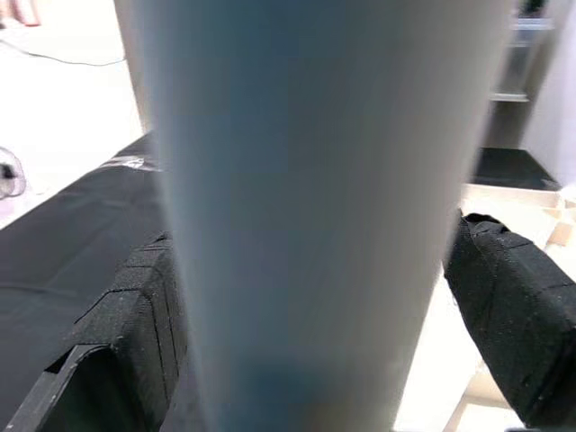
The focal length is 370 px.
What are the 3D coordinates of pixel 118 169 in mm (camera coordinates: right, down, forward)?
(-322, -83, 706)

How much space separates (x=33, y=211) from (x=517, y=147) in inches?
34.92

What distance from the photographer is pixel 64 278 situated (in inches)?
17.15

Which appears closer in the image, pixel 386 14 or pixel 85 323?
pixel 386 14

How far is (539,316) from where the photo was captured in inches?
2.48

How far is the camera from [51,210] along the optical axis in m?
0.572

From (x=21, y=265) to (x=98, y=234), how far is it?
3.78 inches

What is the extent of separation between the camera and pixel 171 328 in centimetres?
7.5

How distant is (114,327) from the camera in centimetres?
6.2

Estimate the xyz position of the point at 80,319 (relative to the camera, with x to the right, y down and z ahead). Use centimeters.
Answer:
(-3.7, 2.0, 6.7)

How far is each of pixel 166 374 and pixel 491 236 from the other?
0.245ft

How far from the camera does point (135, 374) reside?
6.4 centimetres

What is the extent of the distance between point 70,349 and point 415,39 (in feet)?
0.218

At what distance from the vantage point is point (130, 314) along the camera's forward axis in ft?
0.211

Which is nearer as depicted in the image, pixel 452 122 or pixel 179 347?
pixel 452 122

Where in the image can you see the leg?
(306,207)

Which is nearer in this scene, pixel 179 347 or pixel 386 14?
pixel 386 14

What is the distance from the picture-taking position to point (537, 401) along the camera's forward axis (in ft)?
0.210
